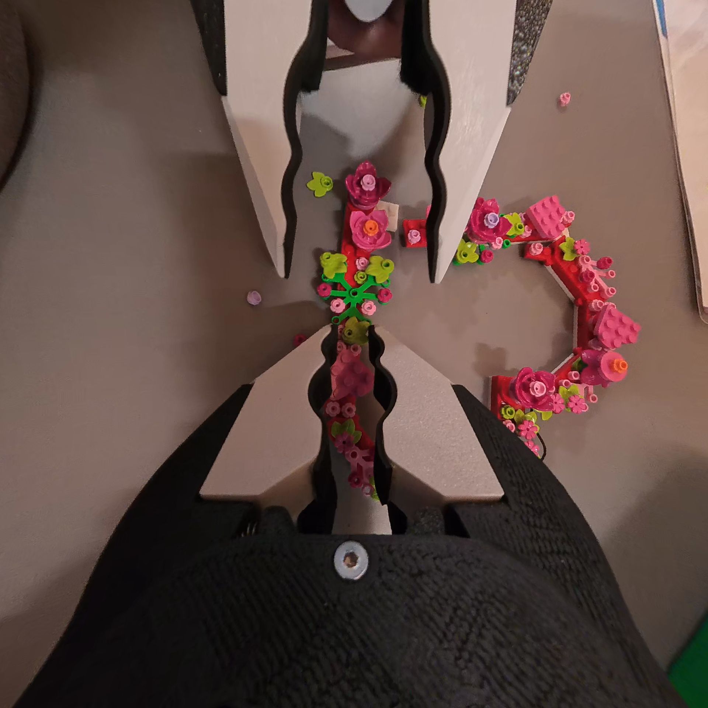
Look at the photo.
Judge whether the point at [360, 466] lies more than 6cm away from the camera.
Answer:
yes
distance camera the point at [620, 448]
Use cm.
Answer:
about 18.2cm
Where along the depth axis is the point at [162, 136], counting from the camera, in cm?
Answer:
about 17.0cm
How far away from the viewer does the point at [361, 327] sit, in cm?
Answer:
about 15.2cm
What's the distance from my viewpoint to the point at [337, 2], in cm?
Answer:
about 11.3cm
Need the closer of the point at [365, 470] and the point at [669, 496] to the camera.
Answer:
the point at [365, 470]
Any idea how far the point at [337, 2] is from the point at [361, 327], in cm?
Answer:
about 12.6cm
